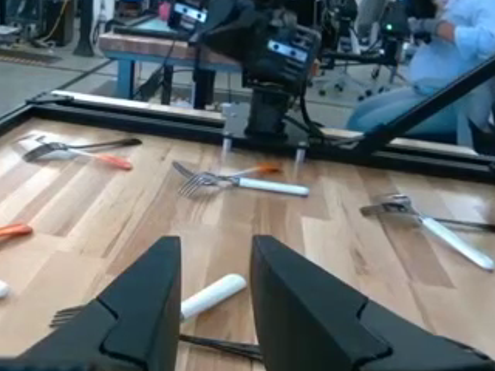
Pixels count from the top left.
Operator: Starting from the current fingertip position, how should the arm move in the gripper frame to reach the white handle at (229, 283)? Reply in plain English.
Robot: 1.3in to the right, 6.7in down and 10.1in forward in the gripper frame.
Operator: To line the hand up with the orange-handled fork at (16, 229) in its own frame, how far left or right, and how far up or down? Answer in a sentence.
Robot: The sideways and vertical offset from the gripper's axis to the orange-handled fork at (16, 229) is 6.2in to the left and 5.9in down.
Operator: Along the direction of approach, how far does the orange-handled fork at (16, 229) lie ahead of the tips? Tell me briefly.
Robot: Still 12.5in.
